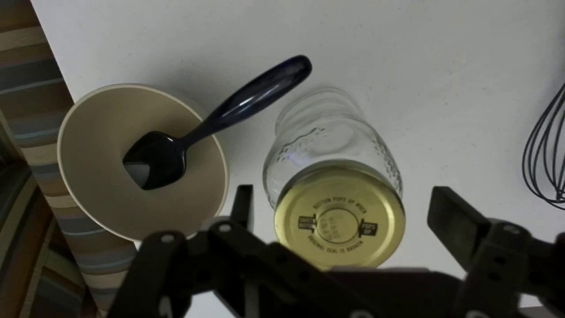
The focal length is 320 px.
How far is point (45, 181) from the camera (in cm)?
43.6
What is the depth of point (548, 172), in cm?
32.3
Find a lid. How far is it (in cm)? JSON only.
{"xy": [340, 220], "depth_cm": 15.7}
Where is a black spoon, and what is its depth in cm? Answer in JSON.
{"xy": [156, 156], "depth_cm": 30.1}
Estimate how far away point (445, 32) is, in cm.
28.1
